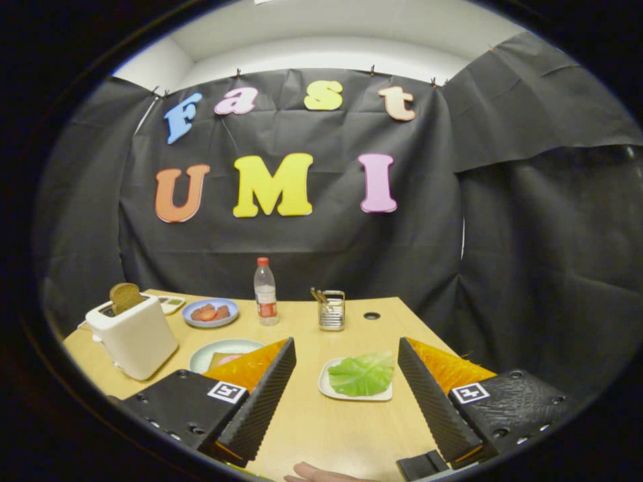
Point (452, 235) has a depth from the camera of 89.1 centimeters.
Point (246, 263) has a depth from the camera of 93.2 centimeters.
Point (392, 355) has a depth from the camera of 42.5 centimeters.
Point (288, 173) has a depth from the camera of 91.5 centimeters.
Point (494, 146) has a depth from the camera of 58.1 centimeters.
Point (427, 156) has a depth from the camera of 89.4 centimeters.
